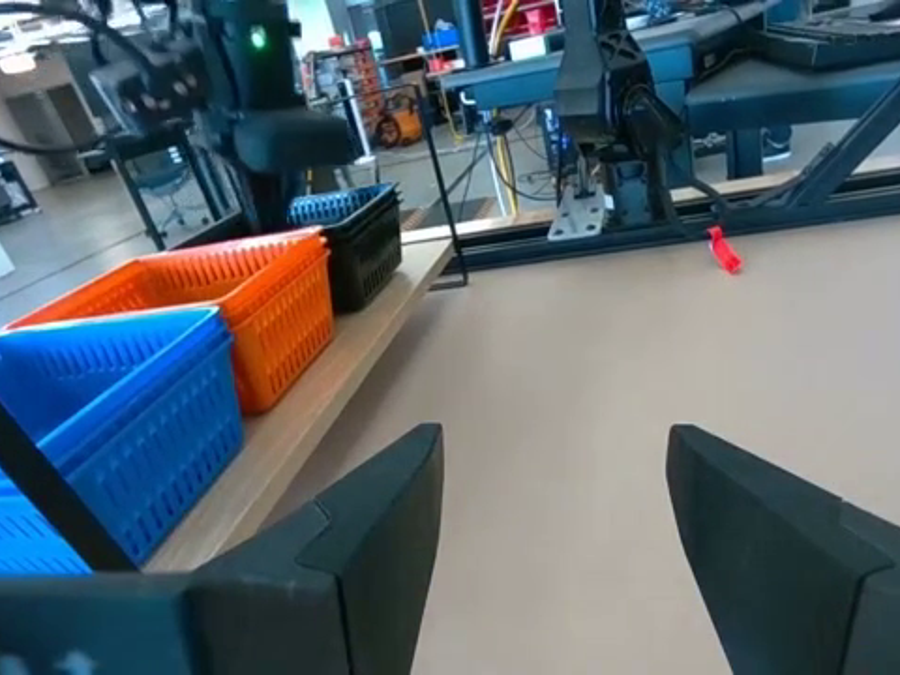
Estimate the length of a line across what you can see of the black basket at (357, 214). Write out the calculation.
Physical size ≈ 9.4 cm
Edges: (341, 192), (359, 307)
Size in the image = √((359 - 341)² + (307 - 192)²) = 116 px
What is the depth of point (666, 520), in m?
0.306
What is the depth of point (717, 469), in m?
0.085
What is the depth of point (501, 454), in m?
0.379
